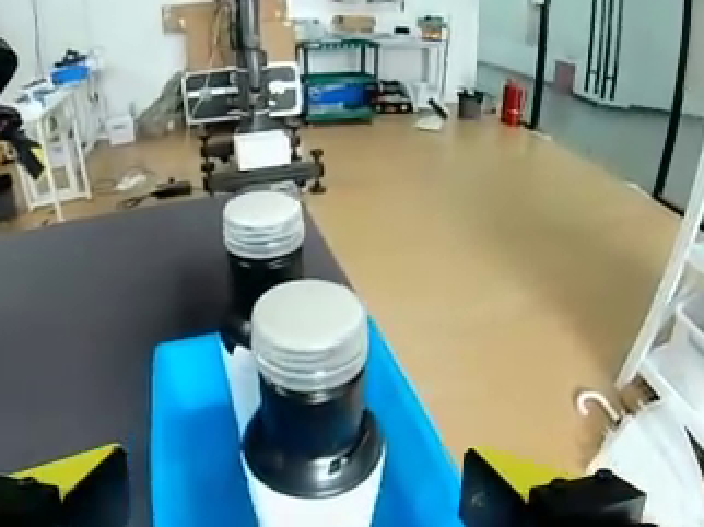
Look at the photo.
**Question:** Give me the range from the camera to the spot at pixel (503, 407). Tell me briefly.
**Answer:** Looks like 1.35 meters.

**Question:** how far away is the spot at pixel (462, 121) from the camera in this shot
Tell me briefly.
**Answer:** Around 4.05 meters.

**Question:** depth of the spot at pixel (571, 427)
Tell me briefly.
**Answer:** 1.27 meters, roughly.

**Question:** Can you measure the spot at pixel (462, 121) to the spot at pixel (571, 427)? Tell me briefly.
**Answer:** 3.34 meters

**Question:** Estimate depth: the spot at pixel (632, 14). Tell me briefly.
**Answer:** About 2.62 meters from the camera.

